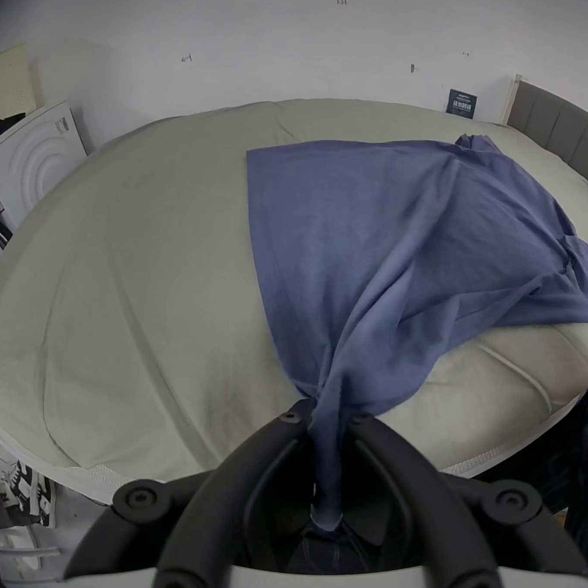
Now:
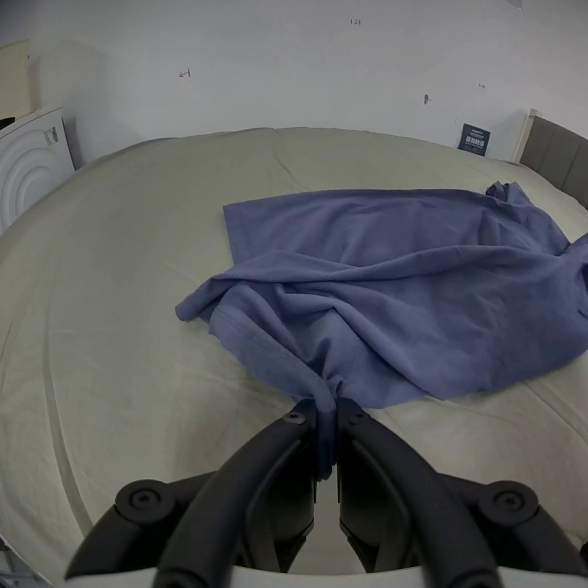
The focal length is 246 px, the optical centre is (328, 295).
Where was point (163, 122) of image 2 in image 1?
[168, 102]
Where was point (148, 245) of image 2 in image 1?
[190, 186]
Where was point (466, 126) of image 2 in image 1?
[452, 91]
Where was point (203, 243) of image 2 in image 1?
[233, 180]
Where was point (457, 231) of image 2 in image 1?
[419, 166]
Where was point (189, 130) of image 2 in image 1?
[194, 108]
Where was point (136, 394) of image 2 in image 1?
[196, 259]
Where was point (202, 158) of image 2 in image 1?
[215, 129]
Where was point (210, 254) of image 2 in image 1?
[240, 185]
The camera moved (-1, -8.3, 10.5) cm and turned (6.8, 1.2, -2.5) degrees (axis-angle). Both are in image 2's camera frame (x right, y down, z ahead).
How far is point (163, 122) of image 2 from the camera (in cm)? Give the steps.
In image 1: (168, 102)
Lens distortion: too large to triangulate
Estimated depth: about 69.9 cm
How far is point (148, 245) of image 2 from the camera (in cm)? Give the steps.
In image 1: (190, 186)
Lens distortion: too large to triangulate
Estimated depth: about 22.9 cm
